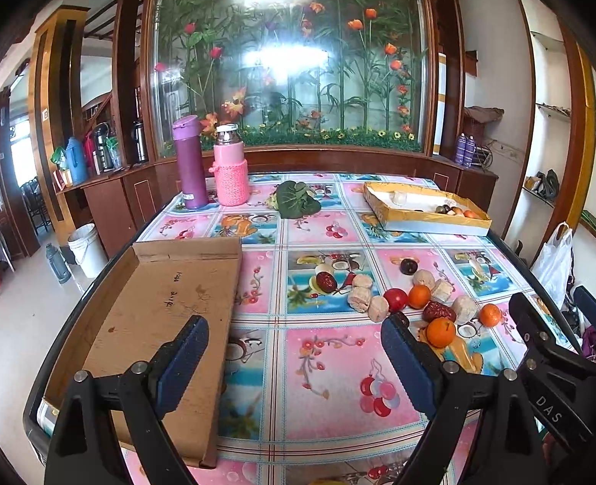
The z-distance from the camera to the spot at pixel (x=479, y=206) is 1.331 meters.
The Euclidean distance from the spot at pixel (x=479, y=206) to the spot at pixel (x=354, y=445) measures 1.810 meters.
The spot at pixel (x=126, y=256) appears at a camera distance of 0.310 meters.
